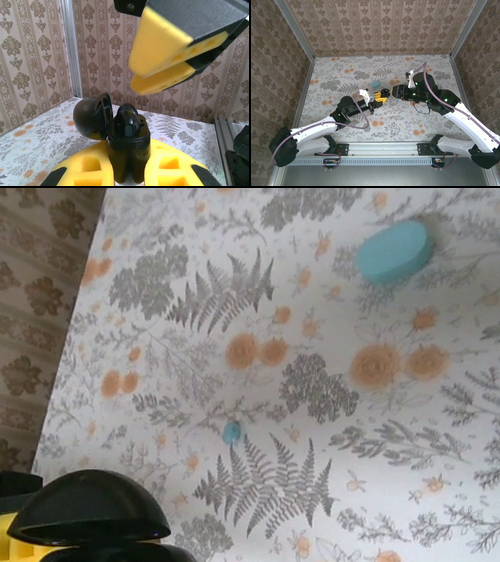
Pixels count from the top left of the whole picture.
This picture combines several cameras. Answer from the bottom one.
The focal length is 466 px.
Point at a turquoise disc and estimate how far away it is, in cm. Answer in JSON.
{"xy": [394, 251], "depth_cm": 38.5}
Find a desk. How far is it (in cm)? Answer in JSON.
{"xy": [475, 492], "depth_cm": 33.1}
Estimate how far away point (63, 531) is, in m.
0.123
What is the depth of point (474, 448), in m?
0.337
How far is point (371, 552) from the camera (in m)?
0.369
